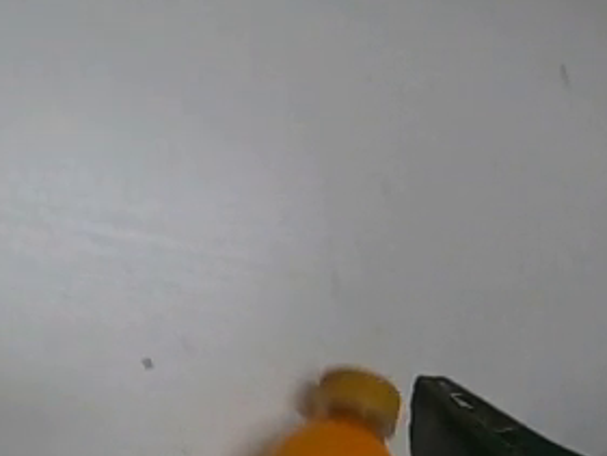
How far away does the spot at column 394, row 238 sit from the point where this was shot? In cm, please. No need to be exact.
around 45 cm
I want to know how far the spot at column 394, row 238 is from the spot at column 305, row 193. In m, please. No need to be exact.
around 0.05 m
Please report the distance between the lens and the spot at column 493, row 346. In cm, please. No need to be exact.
around 46 cm
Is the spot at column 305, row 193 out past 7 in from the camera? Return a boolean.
true
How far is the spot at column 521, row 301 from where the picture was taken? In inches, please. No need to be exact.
around 19 in
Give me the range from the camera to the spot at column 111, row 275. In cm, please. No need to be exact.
around 39 cm
